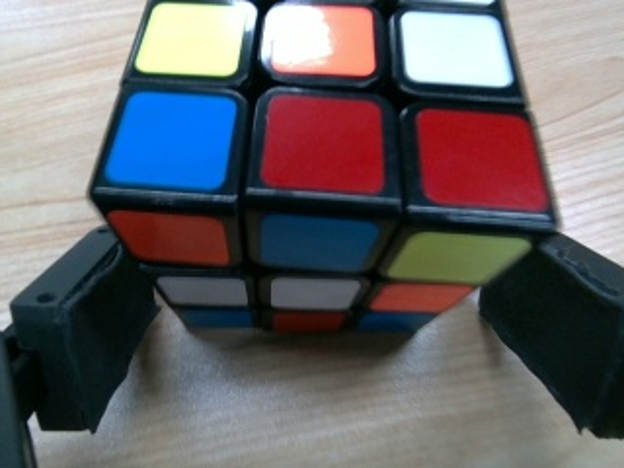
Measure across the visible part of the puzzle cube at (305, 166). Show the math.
Physical span ≈ 5.1 cm
Opposite edges: (98, 166), (543, 166)
Span in the image = 543 - 98 = 445 px
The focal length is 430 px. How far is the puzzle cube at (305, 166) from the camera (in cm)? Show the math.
Depth = focal length × physical span / span in the image = 430 × 5.1 / 445 = 4.9 cm
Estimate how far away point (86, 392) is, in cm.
6.6
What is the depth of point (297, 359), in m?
0.097
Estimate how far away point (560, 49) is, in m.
0.141
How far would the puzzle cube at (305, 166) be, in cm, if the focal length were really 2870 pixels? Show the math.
Depth = focal length × physical span / span in the image = 2870 × 5.1 / 445 = 32.9 cm
